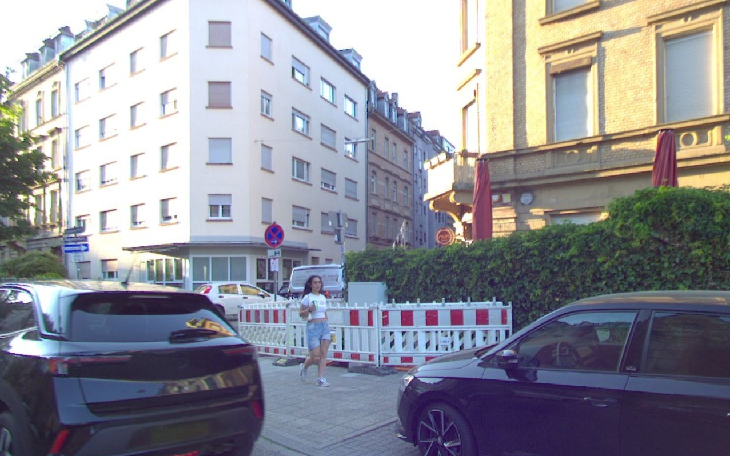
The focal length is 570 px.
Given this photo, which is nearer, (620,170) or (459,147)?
(620,170)

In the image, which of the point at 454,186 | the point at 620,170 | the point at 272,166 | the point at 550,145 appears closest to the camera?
the point at 620,170

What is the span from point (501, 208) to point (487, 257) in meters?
7.98

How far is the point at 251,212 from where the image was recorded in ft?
95.8

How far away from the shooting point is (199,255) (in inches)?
1130

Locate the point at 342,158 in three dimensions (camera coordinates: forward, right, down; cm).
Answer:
(4006, -151, -466)

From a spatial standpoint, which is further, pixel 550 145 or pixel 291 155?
pixel 291 155

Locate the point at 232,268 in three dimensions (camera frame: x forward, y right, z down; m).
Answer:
(28.77, -6.59, 2.00)

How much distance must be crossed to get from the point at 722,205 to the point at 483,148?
421 inches

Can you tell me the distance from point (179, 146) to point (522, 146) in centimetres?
1924

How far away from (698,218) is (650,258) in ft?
2.46

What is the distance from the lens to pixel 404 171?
52608 mm

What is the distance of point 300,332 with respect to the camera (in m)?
8.33

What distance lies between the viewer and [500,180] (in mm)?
16797

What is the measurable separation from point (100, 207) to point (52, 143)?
932 cm

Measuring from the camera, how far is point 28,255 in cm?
3691

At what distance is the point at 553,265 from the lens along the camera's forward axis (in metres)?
8.41

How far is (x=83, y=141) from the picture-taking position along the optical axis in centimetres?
3885

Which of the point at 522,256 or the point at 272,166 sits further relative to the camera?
the point at 272,166

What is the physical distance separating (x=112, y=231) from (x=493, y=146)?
1025 inches

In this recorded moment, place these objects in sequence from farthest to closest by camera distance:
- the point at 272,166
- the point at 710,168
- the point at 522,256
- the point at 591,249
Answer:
the point at 272,166 > the point at 710,168 > the point at 522,256 > the point at 591,249

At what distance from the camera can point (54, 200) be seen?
135 feet

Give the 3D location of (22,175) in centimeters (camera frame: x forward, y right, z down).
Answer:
(2161, -1254, -186)
